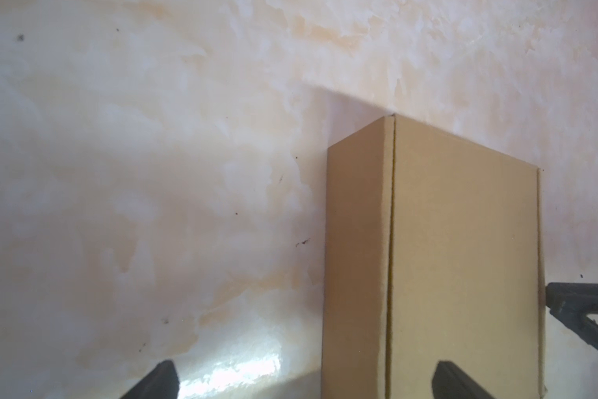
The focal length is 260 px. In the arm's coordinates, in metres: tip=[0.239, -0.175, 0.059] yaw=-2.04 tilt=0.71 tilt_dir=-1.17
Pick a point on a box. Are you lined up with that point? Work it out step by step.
Box: at (433, 277)
Going straight down, the gripper lands at: (252, 332)
Error right in the image ~ 0.077 m
Error up in the image ~ 0.029 m
Image right, in the arm's axes = (cos(yaw), sin(yaw)) = (cos(-2.04), sin(-2.04)) = (-0.452, -0.892)
Image up, in the arm's axes = (-sin(yaw), cos(yaw)) = (0.892, -0.452)
Move = error right * image right + error up * image up = 0.077 * (-0.452, -0.892) + 0.029 * (0.892, -0.452) = (-0.009, -0.082) m
Goal = tip + move = (0.239, -0.175) + (-0.009, -0.082) = (0.230, -0.257) m
Length of the move = sqrt((-0.009)**2 + (-0.082)**2) = 0.082 m
Lined up (within 0.02 m)? 0.082 >= 0.02, so no
